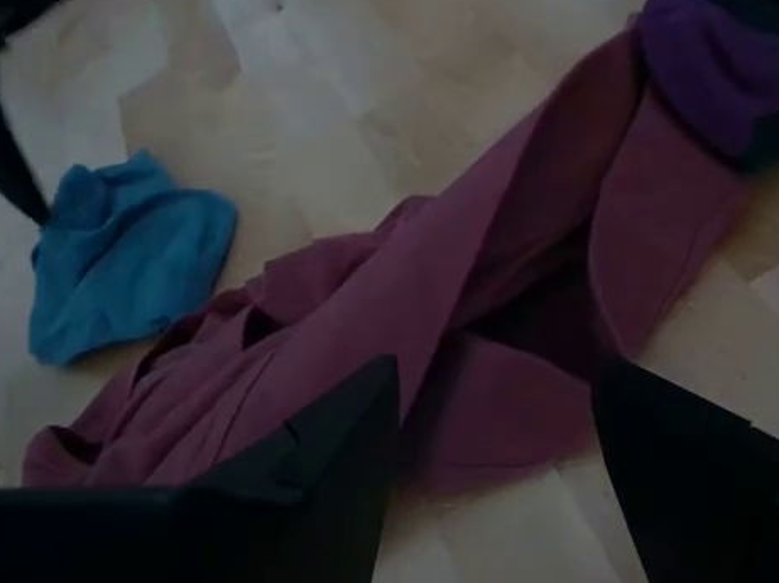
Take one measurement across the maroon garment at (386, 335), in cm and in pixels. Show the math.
Actual size: about 9.4 cm
Edge pixels: (325, 241), (481, 480)
Apparent size = sqrt((481 - 325)^2 + (480 - 241)^2) = 285 px
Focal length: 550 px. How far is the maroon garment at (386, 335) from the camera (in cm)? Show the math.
Distance from the camera = focal length * actual size / apparent size = 550 * 9.4 / 285 = 18.1 cm
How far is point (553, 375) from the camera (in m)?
0.157
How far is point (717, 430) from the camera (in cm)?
7.2
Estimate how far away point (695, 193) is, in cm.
17.8
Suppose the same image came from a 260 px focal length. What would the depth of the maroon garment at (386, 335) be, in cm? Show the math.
Distance from the camera = focal length * actual size / apparent size = 260 * 9.4 / 285 = 8.6 cm
